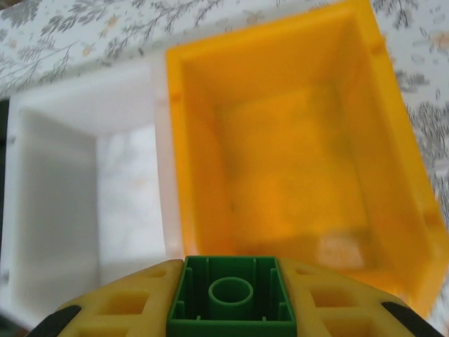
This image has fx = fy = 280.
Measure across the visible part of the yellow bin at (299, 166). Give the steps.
True size ≈ 12.1 cm
Opposite edges: (181, 213), (417, 148)
Size in the image = sqrt((417 - 181)^2 + (213 - 148)^2) = 245 px
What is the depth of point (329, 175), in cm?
20.7
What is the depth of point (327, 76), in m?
0.210
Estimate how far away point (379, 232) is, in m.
0.178
